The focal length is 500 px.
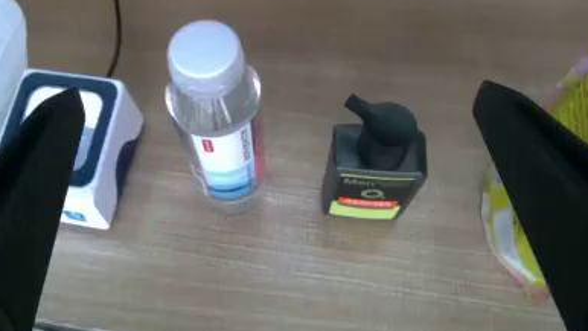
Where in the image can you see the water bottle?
(217, 113)

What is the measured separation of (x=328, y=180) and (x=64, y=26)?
338mm

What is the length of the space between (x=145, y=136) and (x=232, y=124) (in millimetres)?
206

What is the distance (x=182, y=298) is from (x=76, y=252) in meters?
0.099

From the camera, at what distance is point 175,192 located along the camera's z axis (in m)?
0.443

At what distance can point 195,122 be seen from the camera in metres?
0.282

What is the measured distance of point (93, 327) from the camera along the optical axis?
393 mm

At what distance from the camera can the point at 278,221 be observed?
0.442 m

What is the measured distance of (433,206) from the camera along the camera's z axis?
18.16 inches

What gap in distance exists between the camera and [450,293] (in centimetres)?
43.4

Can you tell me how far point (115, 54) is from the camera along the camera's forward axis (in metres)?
0.488

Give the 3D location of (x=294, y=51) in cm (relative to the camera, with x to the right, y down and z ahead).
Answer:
(0.0, -12.0, 51.7)

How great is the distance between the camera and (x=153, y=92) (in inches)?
19.05

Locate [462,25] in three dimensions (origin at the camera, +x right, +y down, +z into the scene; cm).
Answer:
(17.9, -15.2, 54.5)

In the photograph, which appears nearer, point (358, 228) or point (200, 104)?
point (200, 104)

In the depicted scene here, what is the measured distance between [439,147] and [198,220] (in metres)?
0.234

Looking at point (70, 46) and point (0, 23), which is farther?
point (70, 46)

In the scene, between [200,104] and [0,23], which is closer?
[200,104]
